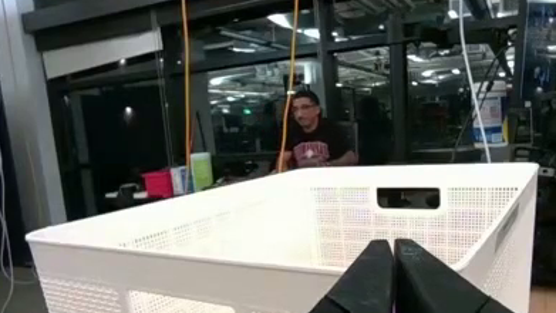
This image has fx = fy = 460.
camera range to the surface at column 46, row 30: 4.26 meters
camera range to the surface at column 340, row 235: 0.56 meters
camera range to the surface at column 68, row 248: 0.28 meters
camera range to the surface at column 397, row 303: 0.09 meters
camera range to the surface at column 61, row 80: 4.33 meters
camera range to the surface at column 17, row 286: 3.61 meters
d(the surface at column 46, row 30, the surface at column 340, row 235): 4.37 meters
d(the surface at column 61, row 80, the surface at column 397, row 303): 4.69 meters
